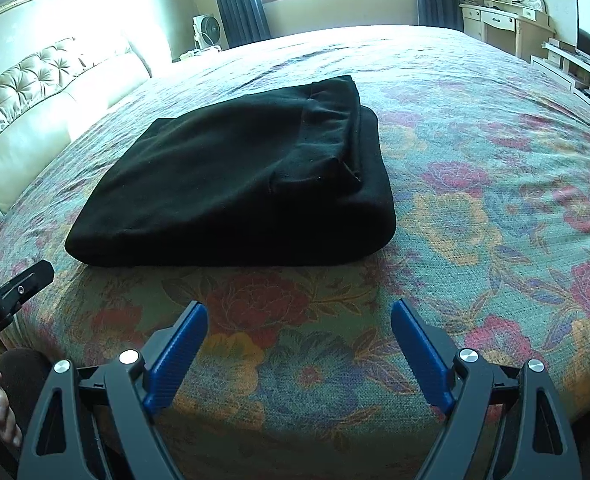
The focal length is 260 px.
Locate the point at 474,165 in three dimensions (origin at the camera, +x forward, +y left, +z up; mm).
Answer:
(216, -180, 74)

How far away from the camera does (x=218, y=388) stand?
0.419ft

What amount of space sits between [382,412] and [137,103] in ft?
3.947

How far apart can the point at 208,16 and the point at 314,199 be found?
3.085m

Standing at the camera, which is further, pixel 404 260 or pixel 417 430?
pixel 404 260

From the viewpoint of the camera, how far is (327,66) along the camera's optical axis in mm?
563

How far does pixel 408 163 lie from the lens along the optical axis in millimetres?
230

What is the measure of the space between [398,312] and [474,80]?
23.19 inches

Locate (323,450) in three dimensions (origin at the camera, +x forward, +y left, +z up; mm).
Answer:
(98, -13, -100)

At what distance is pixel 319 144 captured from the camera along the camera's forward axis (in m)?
0.165

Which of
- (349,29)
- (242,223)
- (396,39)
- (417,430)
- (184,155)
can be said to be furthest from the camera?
(349,29)

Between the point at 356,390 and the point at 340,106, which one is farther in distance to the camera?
the point at 340,106

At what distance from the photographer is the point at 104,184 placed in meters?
0.209

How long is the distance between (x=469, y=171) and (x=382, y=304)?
0.170 m

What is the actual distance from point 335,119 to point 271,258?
4.43 inches

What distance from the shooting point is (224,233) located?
0.525ft

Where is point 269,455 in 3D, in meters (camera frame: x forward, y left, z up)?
(0.100, 0.013, -0.107)

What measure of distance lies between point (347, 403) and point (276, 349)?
0.049 meters

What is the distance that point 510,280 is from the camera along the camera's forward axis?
0.435 feet

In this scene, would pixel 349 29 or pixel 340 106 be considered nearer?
pixel 340 106

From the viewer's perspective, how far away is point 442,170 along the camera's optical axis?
8.51 inches

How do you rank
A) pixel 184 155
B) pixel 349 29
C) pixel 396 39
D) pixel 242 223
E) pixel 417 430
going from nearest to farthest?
1. pixel 417 430
2. pixel 242 223
3. pixel 184 155
4. pixel 396 39
5. pixel 349 29

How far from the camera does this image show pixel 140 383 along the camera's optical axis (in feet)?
0.207
